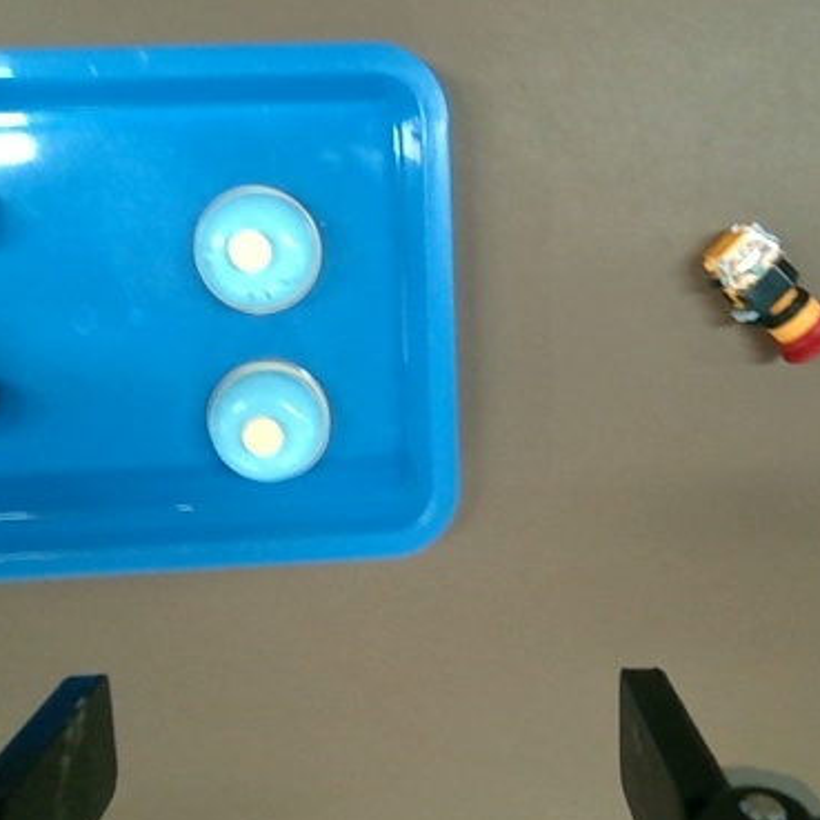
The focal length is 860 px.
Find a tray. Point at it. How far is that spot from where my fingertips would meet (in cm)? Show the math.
Where the fingertips would meet: at (366, 687), depth ≈ 16.4 cm
Tray: at (94, 154), depth ≈ 43.7 cm
Forward = object depth - fingertip depth = 43.7 - 16.4 = 27.3 cm
Right of the fingertips ≈ -15.7 cm
Down from the fingertips ≈ -17.2 cm
Distance = √(forward² + right² + down²) = √(27.3² + (-15.7)² + (-17.2)²) = 35.9 cm
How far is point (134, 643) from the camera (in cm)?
48.6
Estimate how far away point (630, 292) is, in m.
0.47
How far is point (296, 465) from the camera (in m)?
0.44
